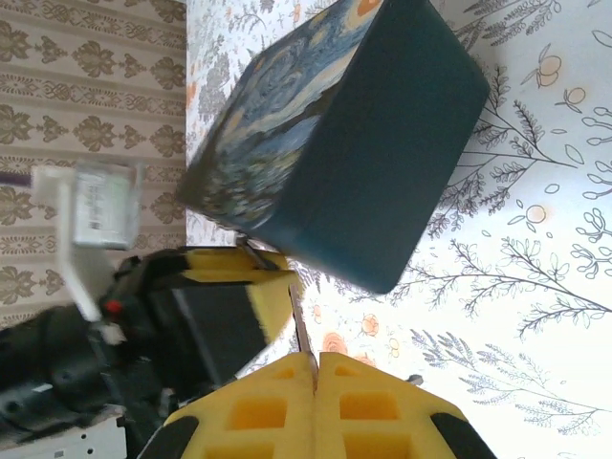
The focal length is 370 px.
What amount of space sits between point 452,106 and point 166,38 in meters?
0.78

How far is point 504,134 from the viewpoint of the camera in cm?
19.2

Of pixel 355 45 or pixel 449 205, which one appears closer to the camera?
pixel 355 45

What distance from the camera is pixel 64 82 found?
2.242 ft

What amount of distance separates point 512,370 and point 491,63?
0.16 metres

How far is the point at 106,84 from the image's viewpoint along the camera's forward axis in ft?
2.36

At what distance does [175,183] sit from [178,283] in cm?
66.6

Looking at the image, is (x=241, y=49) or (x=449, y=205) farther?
(x=241, y=49)

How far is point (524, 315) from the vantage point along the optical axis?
18.5 centimetres

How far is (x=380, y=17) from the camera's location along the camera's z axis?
0.14 meters

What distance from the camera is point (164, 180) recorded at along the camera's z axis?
0.79m

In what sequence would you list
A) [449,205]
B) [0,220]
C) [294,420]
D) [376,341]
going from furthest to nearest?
[0,220] > [376,341] > [449,205] > [294,420]

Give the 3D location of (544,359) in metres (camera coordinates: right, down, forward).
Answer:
(0.113, 0.062, 0.177)

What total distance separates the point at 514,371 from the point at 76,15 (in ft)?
2.85

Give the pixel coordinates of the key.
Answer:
(300, 325)

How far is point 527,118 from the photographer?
182 mm

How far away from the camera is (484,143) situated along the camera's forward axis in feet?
0.66

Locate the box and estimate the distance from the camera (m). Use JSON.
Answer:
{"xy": [336, 133], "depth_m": 0.137}

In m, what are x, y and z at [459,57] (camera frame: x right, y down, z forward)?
(0.069, -0.078, 0.169)
